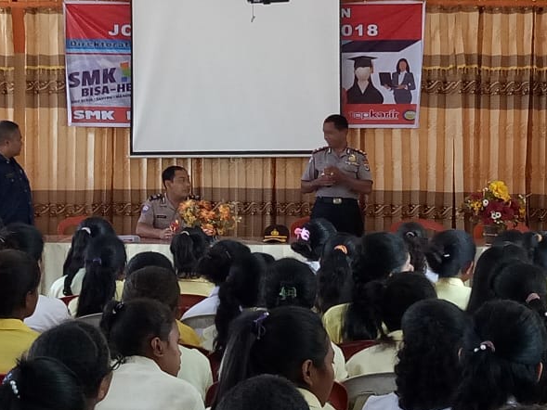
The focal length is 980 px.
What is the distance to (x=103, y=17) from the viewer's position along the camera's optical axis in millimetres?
8911

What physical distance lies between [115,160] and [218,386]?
6521 millimetres

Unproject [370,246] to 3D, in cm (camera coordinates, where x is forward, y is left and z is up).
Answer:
(441, -43, -18)

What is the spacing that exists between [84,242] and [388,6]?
4.61 m

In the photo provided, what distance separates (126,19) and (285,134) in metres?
1.79

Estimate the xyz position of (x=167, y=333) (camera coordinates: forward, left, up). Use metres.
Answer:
(3.03, 0.33, -0.39)

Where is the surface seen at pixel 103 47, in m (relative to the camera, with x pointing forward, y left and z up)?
(8.91, 1.56, 1.44)

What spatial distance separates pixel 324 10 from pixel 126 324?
622 cm

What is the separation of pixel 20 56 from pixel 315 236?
4.36 m

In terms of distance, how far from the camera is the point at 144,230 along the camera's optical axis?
7474 mm

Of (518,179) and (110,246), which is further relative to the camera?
(518,179)

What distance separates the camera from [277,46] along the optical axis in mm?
8801

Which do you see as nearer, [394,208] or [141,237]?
[141,237]

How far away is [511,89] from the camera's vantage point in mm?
9023

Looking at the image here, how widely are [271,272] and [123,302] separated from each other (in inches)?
30.5

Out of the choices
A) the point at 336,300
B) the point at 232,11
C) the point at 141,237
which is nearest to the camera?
the point at 336,300

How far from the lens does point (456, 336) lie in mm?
2802

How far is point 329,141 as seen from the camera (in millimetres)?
7817

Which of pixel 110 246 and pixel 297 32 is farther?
pixel 297 32

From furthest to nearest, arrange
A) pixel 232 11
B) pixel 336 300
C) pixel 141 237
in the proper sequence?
pixel 232 11, pixel 141 237, pixel 336 300

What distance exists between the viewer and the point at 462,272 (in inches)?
208

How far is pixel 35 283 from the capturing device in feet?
12.0

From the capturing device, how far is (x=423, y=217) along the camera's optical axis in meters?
9.10
